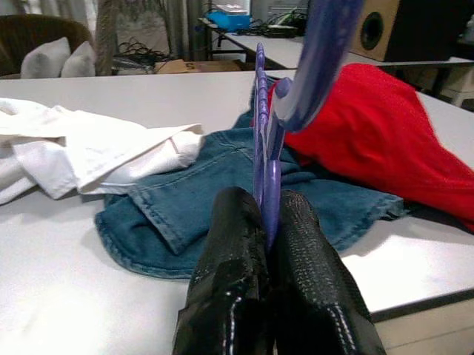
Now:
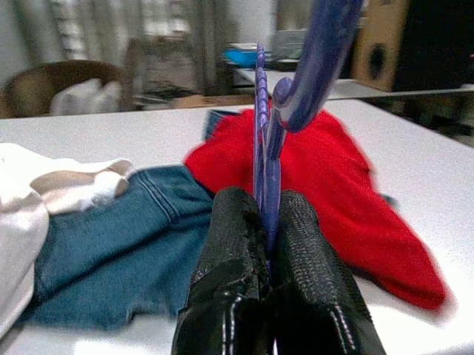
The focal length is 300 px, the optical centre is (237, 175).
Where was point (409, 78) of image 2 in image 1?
[402, 49]
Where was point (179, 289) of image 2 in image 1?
hidden
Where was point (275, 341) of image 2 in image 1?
on the gripper
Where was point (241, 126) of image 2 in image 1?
hidden
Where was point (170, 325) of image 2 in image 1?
hidden
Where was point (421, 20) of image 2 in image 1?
out of view
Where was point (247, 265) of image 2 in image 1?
on the gripper
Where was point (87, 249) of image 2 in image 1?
[198, 206]
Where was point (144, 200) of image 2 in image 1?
[233, 160]
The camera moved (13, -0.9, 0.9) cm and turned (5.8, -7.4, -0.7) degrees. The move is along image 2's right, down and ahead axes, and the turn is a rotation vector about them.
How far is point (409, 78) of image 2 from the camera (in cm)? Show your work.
Same point in image 1: (402, 49)
Lens distortion: small
Corrected for the turn = (402, 49) rotated by (-5.8, 7.4, 0.7) degrees = (450, 77)
Disparity in x = 450 − 409 = 41 px
Pixels from centre = 450 − 237 = 213 px
Depth = (focal length × move right − pixels from centre × move ahead) / disparity = (300 × 13 − 213 × 0.9) / 41 = (3900 − 191.7) / 41 = 3708.3 / 41 = 90.4 cm
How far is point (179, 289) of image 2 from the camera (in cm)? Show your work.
Same point in image 1: hidden, so can't triangulate
Depth ≈ 23.6 cm
